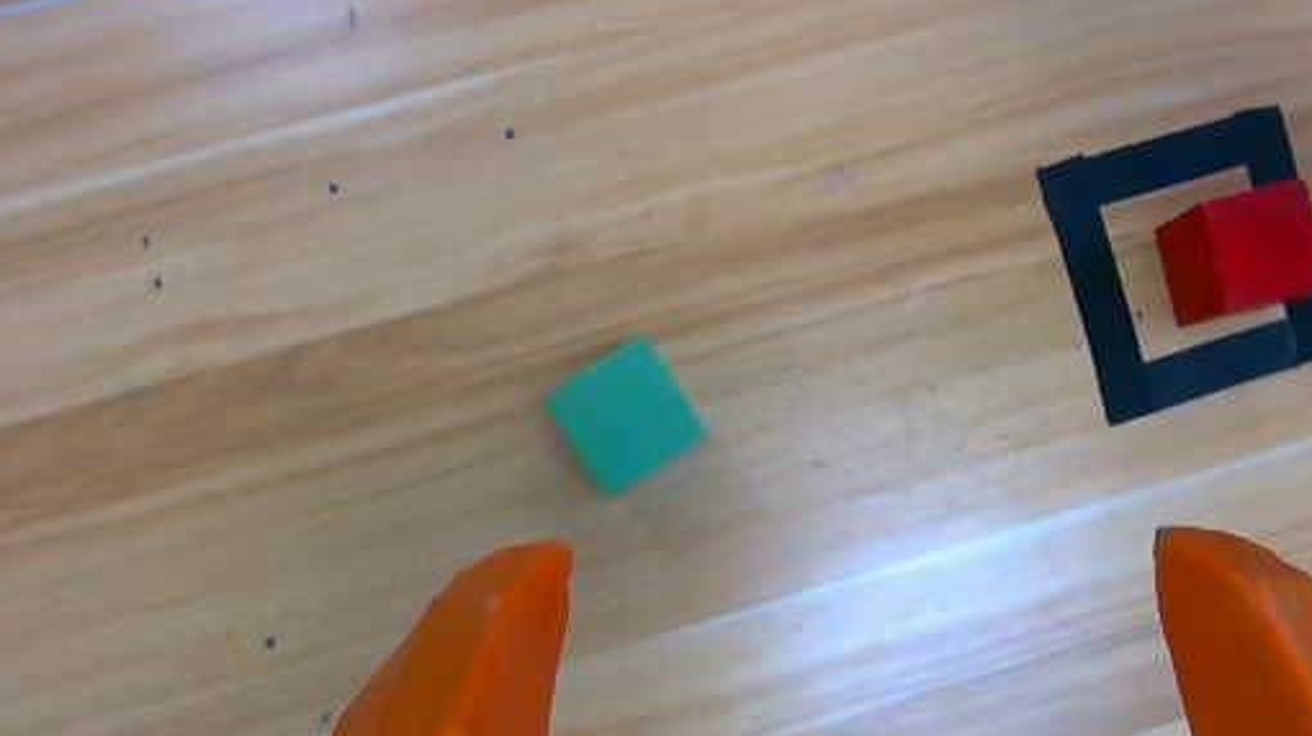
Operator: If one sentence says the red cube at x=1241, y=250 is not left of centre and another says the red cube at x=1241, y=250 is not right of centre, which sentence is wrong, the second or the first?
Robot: The second
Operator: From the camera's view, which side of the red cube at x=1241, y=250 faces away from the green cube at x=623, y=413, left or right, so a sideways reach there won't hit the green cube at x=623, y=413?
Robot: Right
